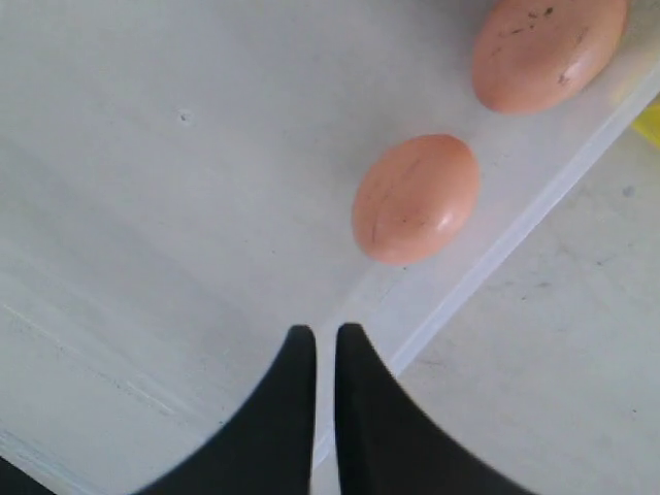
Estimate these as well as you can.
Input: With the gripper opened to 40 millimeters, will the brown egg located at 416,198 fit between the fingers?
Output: No
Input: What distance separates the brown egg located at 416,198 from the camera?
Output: Approximately 185 millimeters
